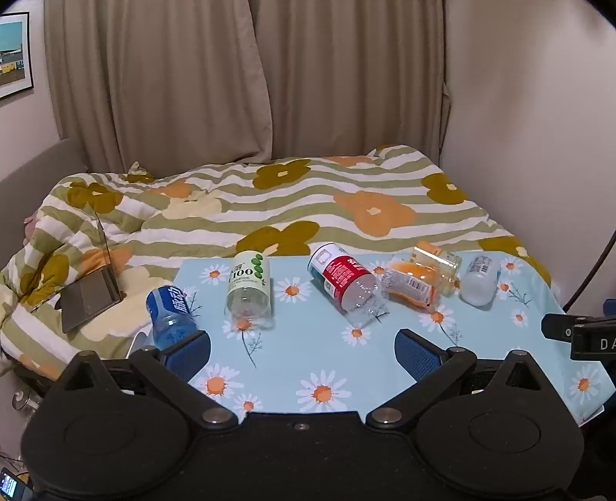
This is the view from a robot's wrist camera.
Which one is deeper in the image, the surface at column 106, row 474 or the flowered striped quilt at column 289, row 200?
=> The flowered striped quilt at column 289, row 200.
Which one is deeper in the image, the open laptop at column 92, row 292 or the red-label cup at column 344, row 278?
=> The open laptop.
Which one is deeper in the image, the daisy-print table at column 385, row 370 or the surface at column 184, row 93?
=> The surface at column 184, row 93.
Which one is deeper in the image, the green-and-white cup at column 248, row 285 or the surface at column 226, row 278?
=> The surface at column 226, row 278.
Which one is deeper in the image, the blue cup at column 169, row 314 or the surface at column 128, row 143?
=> The surface at column 128, row 143.
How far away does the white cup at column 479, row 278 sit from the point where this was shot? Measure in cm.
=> 37.4 cm.
